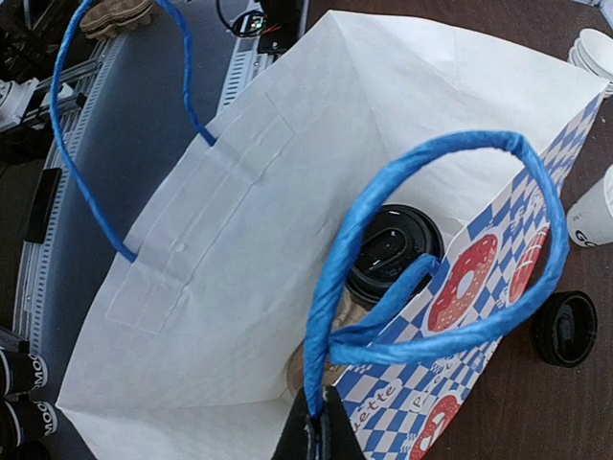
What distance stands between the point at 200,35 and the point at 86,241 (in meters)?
0.450

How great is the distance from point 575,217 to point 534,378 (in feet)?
0.693

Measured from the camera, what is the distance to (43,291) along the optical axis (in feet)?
1.512

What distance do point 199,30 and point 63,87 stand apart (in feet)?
1.282

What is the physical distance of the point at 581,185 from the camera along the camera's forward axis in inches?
14.06

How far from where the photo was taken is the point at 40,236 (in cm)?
48.7

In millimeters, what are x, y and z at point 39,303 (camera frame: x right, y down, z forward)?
(-516, 143, 457)

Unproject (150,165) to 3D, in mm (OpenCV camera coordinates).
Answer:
(-261, -102, 480)

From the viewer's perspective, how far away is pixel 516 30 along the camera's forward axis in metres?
0.445

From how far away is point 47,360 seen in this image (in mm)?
423

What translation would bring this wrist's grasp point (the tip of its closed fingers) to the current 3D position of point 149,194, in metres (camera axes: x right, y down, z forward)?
(-0.254, -0.107, 0.373)

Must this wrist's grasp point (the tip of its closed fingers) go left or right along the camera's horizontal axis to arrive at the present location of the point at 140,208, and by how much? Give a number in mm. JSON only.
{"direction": "left", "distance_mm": 269}

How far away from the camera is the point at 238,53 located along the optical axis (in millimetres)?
518

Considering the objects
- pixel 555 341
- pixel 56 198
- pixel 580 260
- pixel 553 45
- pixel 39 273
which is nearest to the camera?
pixel 555 341

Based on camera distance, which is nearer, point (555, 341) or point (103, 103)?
point (555, 341)

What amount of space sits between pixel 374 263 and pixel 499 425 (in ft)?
0.868

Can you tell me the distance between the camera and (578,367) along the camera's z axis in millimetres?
297

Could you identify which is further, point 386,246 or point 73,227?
point 73,227

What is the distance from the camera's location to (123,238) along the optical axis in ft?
1.491

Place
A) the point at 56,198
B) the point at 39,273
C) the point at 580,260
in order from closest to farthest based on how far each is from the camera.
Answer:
the point at 580,260 → the point at 39,273 → the point at 56,198

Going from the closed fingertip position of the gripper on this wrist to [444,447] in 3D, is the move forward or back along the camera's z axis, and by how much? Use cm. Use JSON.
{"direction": "forward", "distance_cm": 21.5}

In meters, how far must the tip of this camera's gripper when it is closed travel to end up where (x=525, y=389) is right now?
0.369

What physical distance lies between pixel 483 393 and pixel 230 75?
1.979ft

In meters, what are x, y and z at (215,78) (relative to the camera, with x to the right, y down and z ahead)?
(-0.168, -0.261, 0.509)

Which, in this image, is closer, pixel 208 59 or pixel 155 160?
pixel 155 160

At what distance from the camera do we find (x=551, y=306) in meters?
0.291

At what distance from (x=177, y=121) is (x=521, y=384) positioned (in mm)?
637
